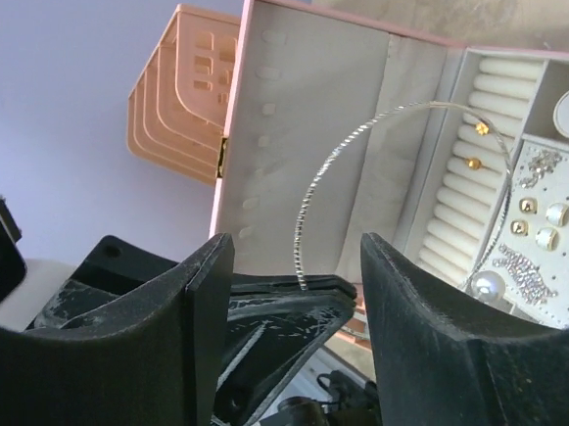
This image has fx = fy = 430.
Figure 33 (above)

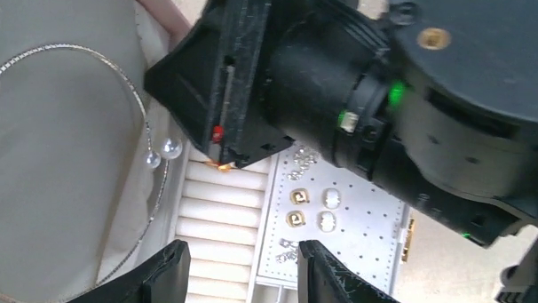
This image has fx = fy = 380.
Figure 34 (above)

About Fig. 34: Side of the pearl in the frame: left.
